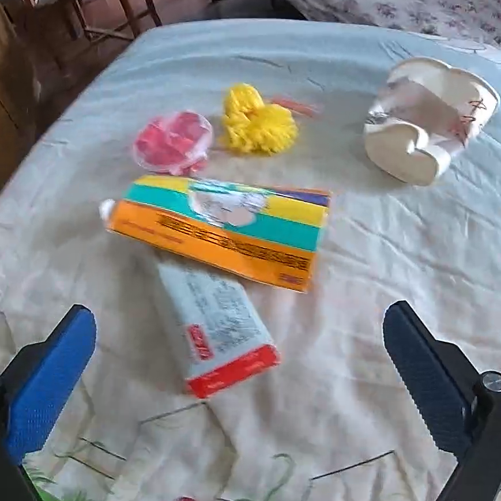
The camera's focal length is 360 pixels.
Looking at the picture, what's the actual width of the yellow yarn pompom located at (256, 125)? Tell me briefly. -> It measures about 4.7 cm.
